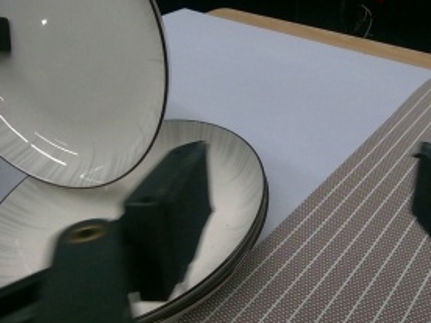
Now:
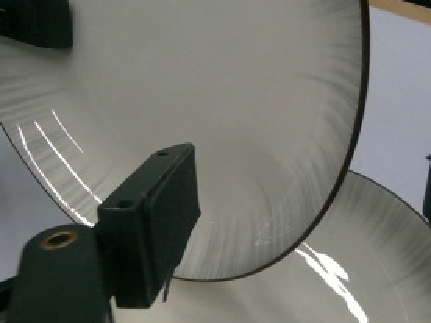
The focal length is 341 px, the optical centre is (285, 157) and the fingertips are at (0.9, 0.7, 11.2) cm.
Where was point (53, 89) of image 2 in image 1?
out of view
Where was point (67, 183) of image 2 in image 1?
[10, 143]
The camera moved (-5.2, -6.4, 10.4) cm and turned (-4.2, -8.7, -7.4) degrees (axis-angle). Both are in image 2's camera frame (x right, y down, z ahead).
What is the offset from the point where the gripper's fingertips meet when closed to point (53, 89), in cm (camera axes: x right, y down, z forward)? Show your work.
In image 1: out of view, so can't triangulate
Estimated depth ≈ 15.9 cm
Right of the camera = (x − centre x) × depth / focal length = (53 − 285) × 15.9 / 341 = -10.8 cm
Down from the camera = (y − centre y) × depth / focal length = (89 − 157) × 15.9 / 341 = -3.2 cm
Offset = (right, down, depth) − fingertips = (-10.8, -3.2, 15.9) − (0.9, 0.7, 11.2) = (-11.7, -3.9, 4.7) cm
Between the fingers? no
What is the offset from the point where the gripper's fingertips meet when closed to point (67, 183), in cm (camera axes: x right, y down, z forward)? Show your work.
In image 1: (10, 143)
Lens distortion: small
Corrected for the turn = (10, 143) rotated by (4.2, 8.7, 7.4) degrees = (90, 91)
Shift in y = 91 − 183 = -92 px
Pixels from centre = 91 − 157 = -66 px
Depth = (focal length × move down − pixels from centre × move ahead) / shift = (341 × (-6.4) − (-66) × 10.4) / (-92) = (-2182.4 − (-686.4)) / (-92) = -1496 / (-92) = 16.3 cm
Right of the camera = (x − centre x) × depth / focal length = (67 − 285) × 16.3 / 341 = -10.4 cm
Down from the camera = (y − centre y) × depth / focal length = (183 − 157) × 16.3 / 341 = 1.2 cm
Offset = (right, down, depth) − fingertips = (-10.4, 1.2, 16.3) − (0.9, 0.7, 11.2) = (-11.3, 0.5, 5.1) cm
Between the fingers? no
